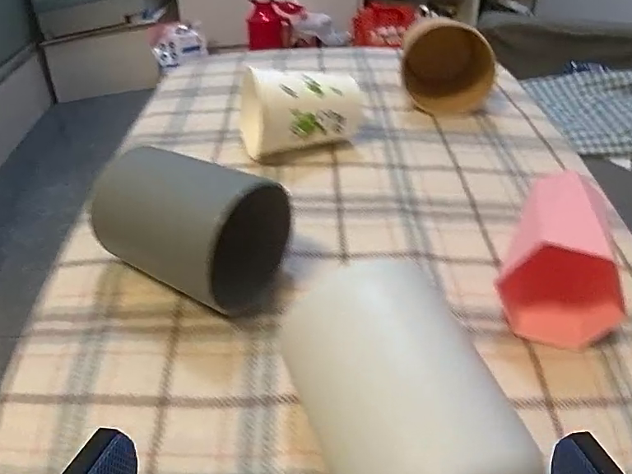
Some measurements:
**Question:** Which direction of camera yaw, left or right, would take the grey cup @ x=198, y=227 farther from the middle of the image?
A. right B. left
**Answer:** A.

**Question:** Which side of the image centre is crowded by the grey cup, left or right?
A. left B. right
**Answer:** A.

